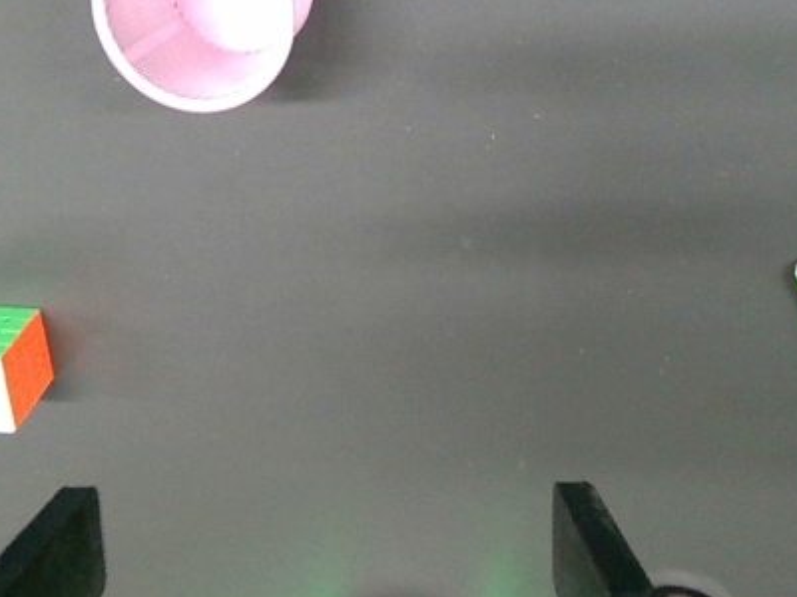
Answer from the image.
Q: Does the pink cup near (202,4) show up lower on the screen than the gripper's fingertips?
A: No.
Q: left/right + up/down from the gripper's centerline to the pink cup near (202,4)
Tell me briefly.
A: Just 0.088 m left and 0.171 m up.
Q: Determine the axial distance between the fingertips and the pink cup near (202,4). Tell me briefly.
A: Looks like 0.278 m.
